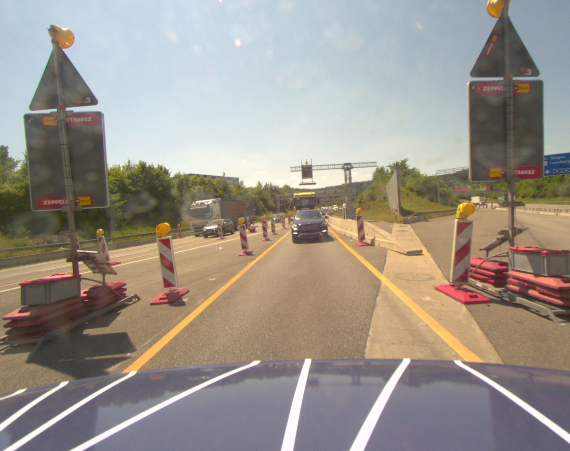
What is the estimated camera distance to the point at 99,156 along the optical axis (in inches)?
199

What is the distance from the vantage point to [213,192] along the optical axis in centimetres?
6690

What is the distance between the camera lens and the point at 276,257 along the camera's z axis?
1156 centimetres

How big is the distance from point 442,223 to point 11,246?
37.4 metres

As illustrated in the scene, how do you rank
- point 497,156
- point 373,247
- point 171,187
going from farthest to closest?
point 171,187 → point 373,247 → point 497,156

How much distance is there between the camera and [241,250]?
15.0 metres

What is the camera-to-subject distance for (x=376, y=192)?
6019cm

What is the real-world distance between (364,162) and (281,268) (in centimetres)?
2655

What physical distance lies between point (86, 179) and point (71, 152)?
0.48 metres

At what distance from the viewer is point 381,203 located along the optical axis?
2153 inches

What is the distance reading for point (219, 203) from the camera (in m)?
33.8

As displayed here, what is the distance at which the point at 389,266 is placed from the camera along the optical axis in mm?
7525

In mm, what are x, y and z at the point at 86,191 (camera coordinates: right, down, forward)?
(-3201, -557, 5040)

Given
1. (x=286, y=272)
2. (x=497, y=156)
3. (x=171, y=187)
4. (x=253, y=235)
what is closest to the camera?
(x=497, y=156)

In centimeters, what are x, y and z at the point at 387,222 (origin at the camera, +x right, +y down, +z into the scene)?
(932, -26, 2543)

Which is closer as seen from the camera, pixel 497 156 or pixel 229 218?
pixel 497 156

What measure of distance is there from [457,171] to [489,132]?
183 feet

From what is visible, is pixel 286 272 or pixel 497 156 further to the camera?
pixel 286 272

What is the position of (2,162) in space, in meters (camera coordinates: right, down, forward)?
(-35.68, -8.02, 39.99)

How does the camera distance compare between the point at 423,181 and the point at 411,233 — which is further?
the point at 423,181

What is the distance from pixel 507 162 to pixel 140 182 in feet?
168

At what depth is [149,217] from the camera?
47.7 meters

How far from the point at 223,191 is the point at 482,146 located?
72.1 m
